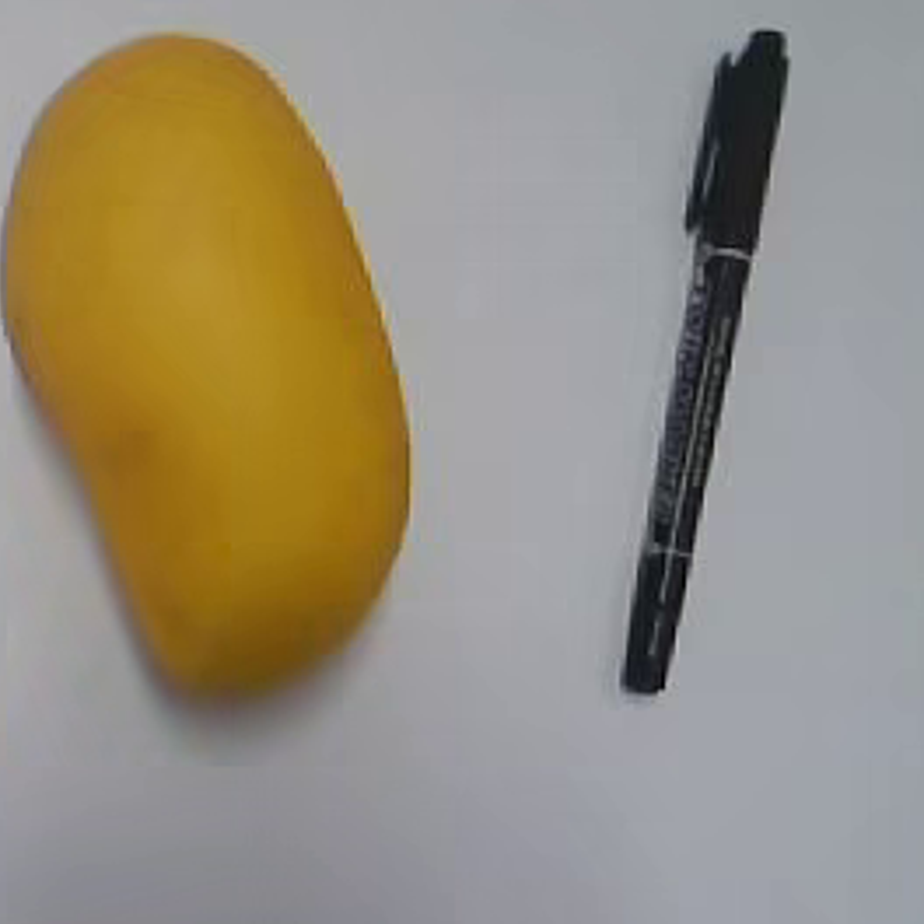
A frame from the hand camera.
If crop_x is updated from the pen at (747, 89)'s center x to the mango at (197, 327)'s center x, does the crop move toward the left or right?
left
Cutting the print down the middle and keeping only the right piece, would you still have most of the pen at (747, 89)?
yes
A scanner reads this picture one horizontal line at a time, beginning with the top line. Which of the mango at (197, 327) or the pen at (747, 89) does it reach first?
the pen
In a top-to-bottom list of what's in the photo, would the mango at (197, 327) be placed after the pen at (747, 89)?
yes
